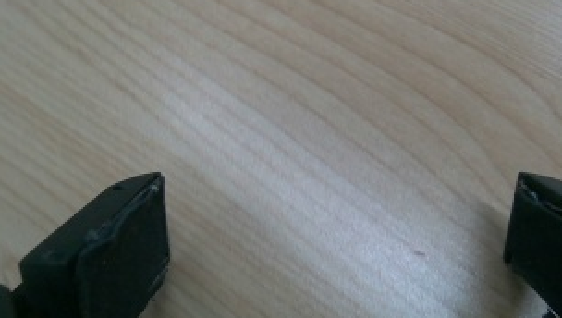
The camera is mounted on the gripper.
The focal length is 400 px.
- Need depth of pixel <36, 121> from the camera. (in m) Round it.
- 0.13 m
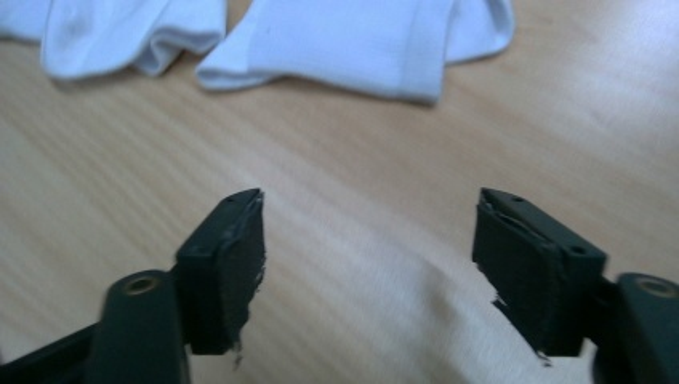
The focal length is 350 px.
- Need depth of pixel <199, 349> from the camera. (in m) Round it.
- 0.07 m
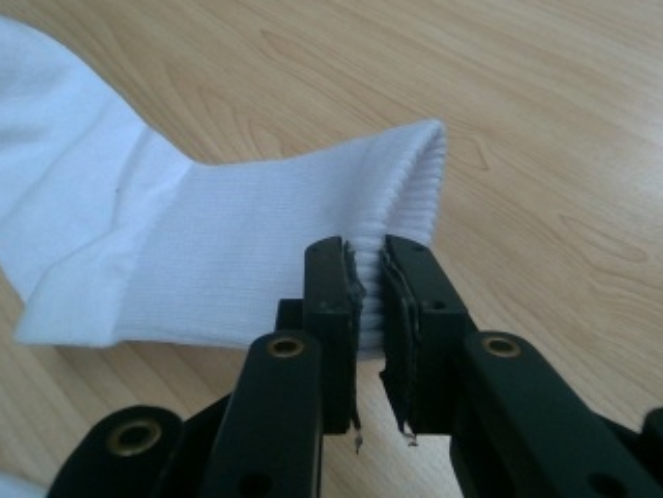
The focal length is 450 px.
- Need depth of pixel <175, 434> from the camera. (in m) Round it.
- 0.06 m
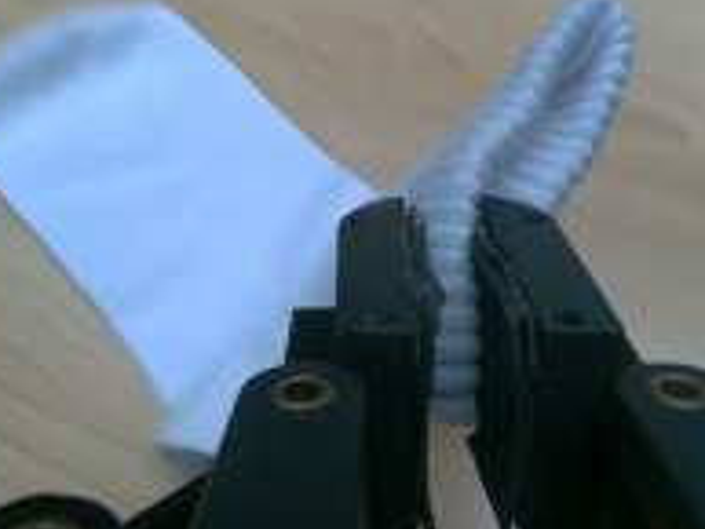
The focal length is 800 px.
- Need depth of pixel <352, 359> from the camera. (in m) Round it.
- 0.08 m
